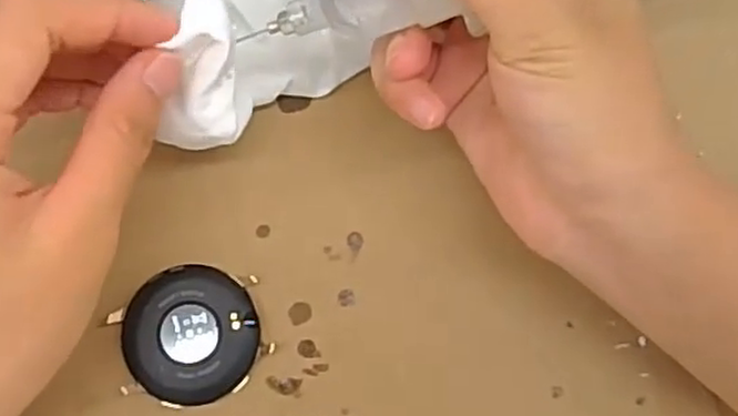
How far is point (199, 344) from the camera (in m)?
0.245
